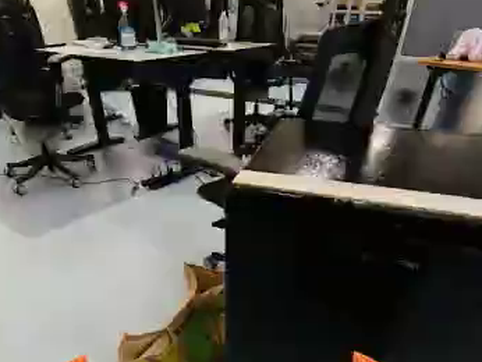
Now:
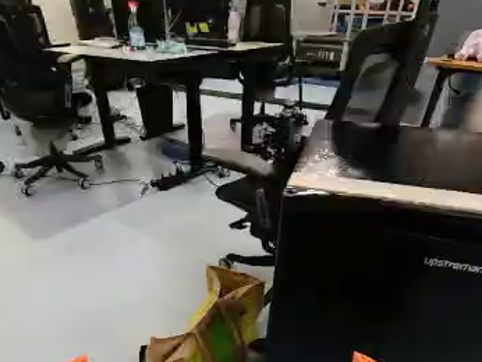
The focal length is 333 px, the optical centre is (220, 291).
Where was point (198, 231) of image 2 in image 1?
[186, 231]
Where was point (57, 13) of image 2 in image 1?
[55, 13]
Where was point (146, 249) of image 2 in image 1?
[134, 248]
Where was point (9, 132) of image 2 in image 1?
[3, 132]
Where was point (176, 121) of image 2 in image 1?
[170, 121]
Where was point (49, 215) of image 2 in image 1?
[40, 214]
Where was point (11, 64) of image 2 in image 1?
[0, 64]
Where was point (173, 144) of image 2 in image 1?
[167, 143]
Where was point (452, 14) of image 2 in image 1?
[443, 14]
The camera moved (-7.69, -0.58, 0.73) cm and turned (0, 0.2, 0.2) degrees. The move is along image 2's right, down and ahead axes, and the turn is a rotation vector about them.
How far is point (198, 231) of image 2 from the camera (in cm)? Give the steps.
In image 1: (186, 231)
Lens distortion: small
Corrected for the turn = (186, 231) rotated by (0, -0.2, -0.2) degrees = (185, 231)
Parallax in x = 185 - 198 = -13 px
Pixels from centre = 185 - 220 = -35 px
Depth = (focal length * move right - pixels from centre * move ahead) / parallax = (333 * (-7.69) - (-35) * 0.73) / (-13) = (-2560.77 - (-25.55)) / (-13) = -2535.22 / (-13) = 195.0 cm
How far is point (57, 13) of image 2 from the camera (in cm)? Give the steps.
In image 1: (55, 13)
Lens distortion: too large to triangulate
Depth by eye ~ 453.9 cm
